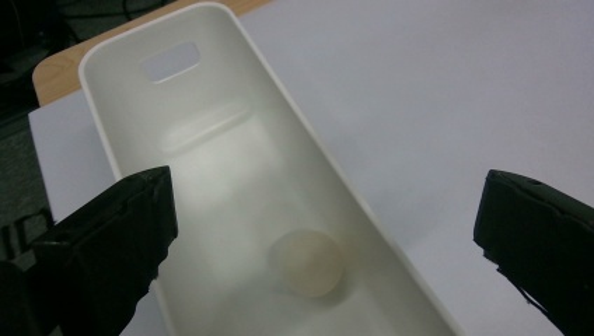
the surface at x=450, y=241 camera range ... 0.212 m
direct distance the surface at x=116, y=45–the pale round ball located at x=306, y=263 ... 0.188 m
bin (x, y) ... x=210, y=161
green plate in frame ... no
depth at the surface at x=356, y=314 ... 0.196 m
